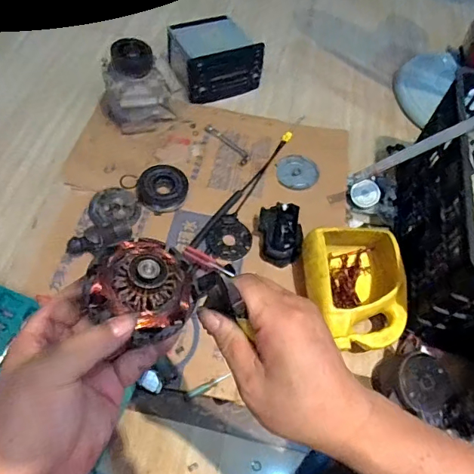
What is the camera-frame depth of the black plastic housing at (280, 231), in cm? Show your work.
Edge pixels: (280, 203), (280, 267)
True span parallel to the image plane: about 13.4 cm
Apparent span = 267 - 203 = 64 px
Focal length: about 430 px
Depth = focal length * true span / apparent span = 430 * 13.4 / 64 = 90.0 cm
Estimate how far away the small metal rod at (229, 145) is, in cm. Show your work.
Edge pixels: (208, 125), (247, 162)
True span parallel to the image plane: about 13.4 cm
Apparent span = sqrt((247 - 208)^2 + (162 - 125)^2) = 54 px
Depth = focal length * true span / apparent span = 430 * 13.4 / 54 = 106.7 cm
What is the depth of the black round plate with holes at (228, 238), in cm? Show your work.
Edge pixels: (240, 220), (208, 253)
True span parallel to the image plane: about 9.5 cm
Apparent span = sqrt((240 - 208)^2 + (253 - 220)^2) = 46 px
Depth = focal length * true span / apparent span = 430 * 9.5 / 46 = 88.8 cm
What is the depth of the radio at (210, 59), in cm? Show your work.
Edge pixels: (167, 59), (263, 59)
True span parallel to the image plane: about 25.6 cm
Apparent span = 263 - 167 = 96 px
Depth = focal length * true span / apparent span = 430 * 25.6 / 96 = 114.7 cm
